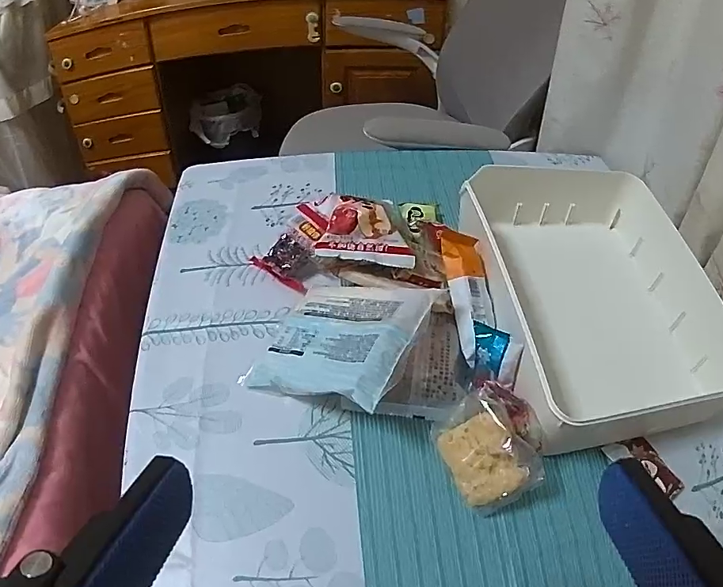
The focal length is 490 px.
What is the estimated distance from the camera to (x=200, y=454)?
1.373 feet

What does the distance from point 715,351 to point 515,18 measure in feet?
2.37

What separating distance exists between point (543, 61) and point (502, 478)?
672 mm

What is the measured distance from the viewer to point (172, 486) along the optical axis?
9.6 cm

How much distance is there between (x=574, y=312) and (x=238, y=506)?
419 millimetres

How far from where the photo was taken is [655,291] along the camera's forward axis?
0.50 m

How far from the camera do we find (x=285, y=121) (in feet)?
5.94

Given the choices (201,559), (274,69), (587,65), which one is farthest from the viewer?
(274,69)

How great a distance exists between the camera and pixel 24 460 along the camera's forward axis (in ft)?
1.68

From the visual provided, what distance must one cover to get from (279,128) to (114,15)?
2.743 ft

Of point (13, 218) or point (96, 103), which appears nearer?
point (13, 218)

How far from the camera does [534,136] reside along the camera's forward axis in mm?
781

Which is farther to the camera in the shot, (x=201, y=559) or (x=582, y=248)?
(x=582, y=248)

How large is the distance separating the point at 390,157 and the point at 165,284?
1.229 ft

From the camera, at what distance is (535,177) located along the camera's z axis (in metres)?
0.54

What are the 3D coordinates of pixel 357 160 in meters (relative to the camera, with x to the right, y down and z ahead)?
(-0.007, -0.198, 0.707)

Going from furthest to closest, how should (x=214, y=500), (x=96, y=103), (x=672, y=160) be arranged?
(x=96, y=103), (x=672, y=160), (x=214, y=500)

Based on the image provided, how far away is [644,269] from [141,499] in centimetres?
58.7

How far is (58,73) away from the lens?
3.851 ft

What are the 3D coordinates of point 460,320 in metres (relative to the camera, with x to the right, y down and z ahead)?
(0.094, 0.025, 0.455)

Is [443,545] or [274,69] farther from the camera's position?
[274,69]

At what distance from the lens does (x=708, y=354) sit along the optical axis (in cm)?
41.0

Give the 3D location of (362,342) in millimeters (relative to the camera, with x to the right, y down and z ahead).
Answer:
(1, 42, 421)
